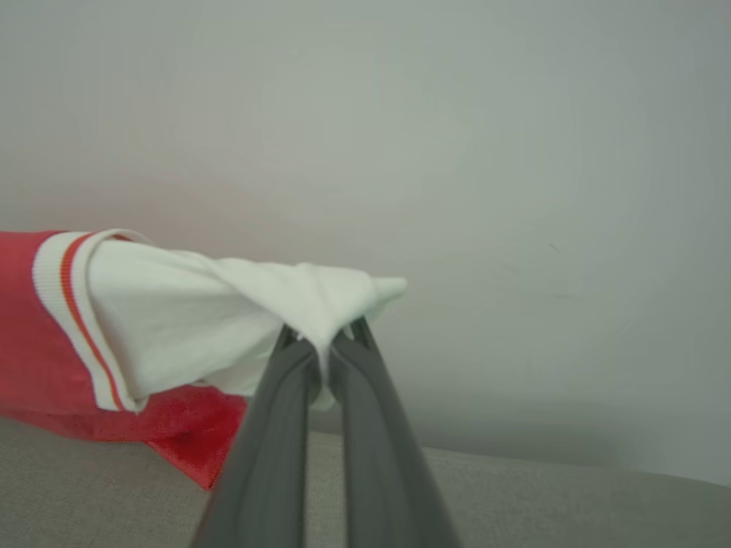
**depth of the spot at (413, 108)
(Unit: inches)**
9.7 in

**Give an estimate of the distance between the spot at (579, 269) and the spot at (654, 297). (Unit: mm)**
76 mm

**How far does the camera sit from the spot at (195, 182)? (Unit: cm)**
27.5 cm

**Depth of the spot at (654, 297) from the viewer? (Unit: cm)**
33.7 cm

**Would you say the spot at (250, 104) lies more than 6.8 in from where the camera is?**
yes

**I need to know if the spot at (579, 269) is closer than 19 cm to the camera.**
no

